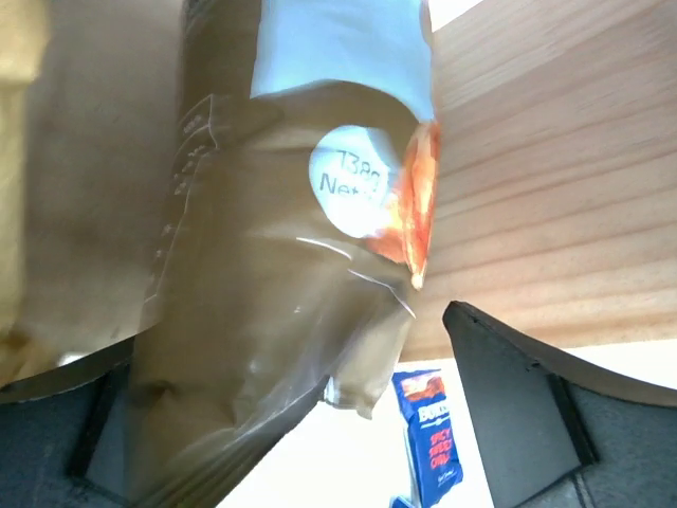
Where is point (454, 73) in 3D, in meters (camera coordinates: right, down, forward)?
(0.066, -0.107, 0.237)

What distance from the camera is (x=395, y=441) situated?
58.7cm

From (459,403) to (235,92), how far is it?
0.758m

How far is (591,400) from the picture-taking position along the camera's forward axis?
0.069m

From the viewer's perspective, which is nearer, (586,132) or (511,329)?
(511,329)

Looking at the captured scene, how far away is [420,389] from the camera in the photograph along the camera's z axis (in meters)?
0.632

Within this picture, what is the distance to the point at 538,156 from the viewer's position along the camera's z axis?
0.632 ft

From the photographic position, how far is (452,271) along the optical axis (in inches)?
8.30

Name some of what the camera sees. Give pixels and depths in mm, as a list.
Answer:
- large light-blue bag [264, 265]: 81 mm

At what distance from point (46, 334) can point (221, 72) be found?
0.104m

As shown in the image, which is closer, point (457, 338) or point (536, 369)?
point (536, 369)

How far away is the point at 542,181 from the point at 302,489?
41.2 cm

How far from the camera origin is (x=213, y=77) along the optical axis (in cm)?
9.4

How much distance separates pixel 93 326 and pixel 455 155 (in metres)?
0.187

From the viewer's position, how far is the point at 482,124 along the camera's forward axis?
0.712 feet

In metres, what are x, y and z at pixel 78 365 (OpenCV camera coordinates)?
(-0.055, 0.023, 0.086)

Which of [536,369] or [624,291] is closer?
[536,369]

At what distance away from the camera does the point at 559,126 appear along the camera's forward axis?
0.189 m
